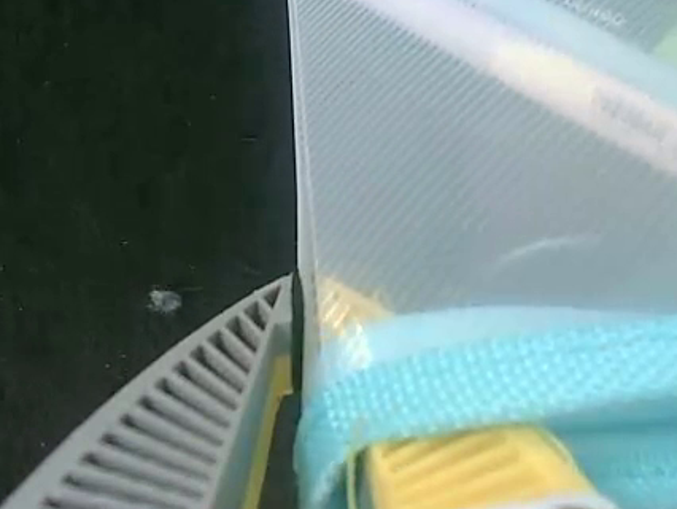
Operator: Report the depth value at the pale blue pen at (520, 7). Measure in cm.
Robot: 20.1 centimetres
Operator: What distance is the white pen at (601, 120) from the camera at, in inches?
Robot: 7.0 inches
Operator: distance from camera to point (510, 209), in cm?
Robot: 16.2 centimetres
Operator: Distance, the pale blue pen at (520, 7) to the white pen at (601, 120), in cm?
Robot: 4.6 centimetres
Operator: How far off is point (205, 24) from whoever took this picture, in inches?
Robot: 10.9 inches
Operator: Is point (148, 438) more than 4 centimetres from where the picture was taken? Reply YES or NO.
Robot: YES
